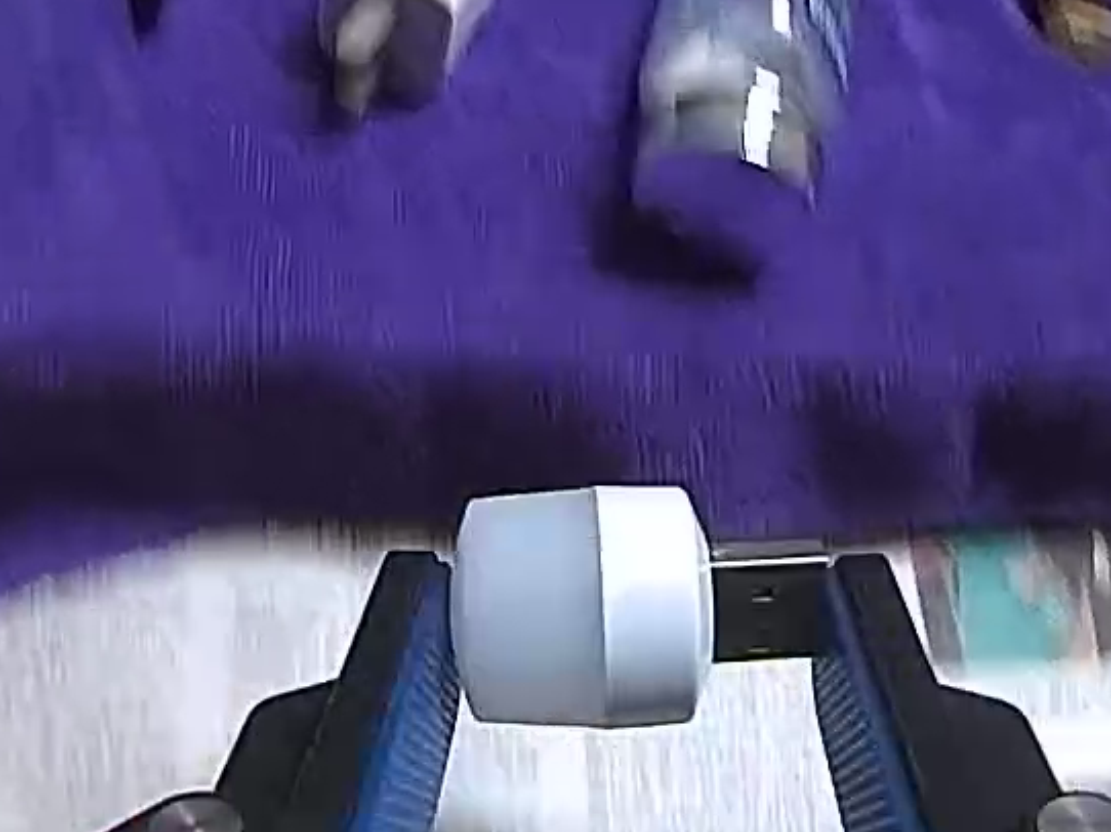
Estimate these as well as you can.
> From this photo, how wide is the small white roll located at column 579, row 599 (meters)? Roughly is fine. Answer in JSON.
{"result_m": 0.02}
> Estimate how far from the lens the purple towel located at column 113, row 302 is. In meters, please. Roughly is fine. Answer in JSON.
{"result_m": 0.15}
